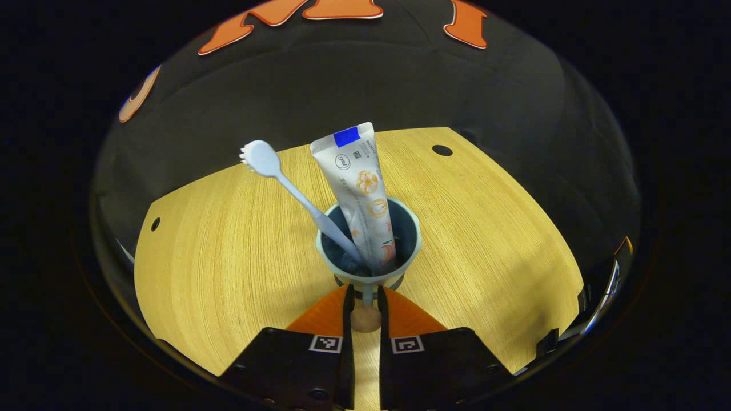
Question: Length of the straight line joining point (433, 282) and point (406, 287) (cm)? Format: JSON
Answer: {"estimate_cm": 3.3}

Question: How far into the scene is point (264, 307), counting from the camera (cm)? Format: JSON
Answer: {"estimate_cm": 16.8}

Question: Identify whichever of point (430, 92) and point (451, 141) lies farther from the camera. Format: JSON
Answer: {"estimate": "point (451, 141)"}

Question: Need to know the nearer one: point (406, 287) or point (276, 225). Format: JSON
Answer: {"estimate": "point (406, 287)"}

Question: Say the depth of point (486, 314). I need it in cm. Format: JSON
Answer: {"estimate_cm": 15.7}

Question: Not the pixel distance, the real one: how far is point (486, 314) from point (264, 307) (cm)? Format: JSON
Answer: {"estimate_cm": 27.9}

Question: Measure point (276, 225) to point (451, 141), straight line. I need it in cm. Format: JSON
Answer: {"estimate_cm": 45.4}

